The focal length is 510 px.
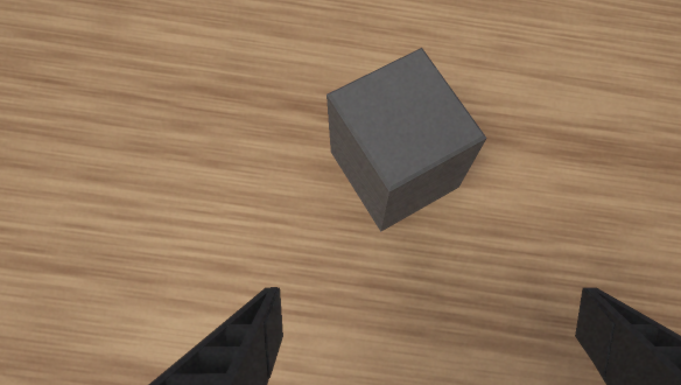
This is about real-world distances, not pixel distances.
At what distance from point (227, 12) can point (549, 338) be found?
241mm

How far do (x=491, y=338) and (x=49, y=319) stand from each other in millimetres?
201

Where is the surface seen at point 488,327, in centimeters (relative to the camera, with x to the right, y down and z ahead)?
(7.0, 6.3, 23.1)

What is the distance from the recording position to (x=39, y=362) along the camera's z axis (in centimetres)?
23.0

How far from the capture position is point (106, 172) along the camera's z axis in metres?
0.26

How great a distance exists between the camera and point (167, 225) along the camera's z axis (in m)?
0.25

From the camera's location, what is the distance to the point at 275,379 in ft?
0.74

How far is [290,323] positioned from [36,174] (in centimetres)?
14.5

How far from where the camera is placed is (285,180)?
10.20 inches

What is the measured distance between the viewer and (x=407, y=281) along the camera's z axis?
240mm

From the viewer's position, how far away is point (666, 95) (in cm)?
27.4

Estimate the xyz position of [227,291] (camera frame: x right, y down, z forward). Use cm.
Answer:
(-5.2, 4.6, 24.0)

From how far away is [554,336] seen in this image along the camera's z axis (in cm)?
22.9

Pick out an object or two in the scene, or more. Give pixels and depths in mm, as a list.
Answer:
- block (401, 138): 203 mm
